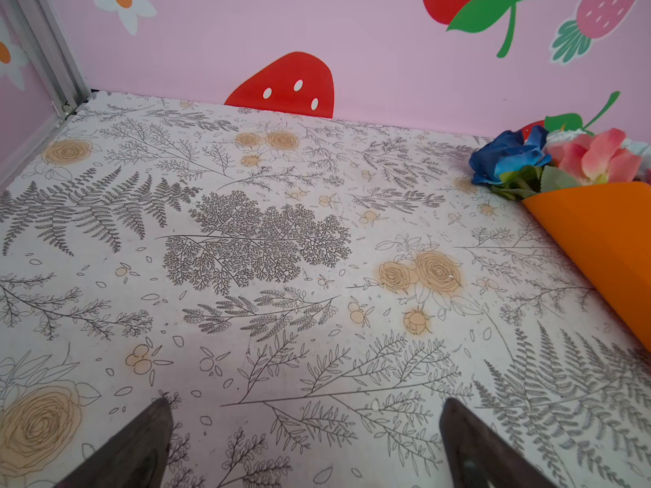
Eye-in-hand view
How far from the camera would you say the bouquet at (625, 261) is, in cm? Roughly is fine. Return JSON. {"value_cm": 23}
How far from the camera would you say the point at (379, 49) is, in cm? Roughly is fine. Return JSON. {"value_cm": 37}
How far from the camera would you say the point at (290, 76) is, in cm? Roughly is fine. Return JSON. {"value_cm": 38}
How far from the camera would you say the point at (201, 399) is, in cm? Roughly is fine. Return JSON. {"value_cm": 15}
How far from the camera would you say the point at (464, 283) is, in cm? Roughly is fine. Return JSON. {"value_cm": 24}
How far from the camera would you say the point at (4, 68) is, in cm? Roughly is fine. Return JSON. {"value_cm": 28}
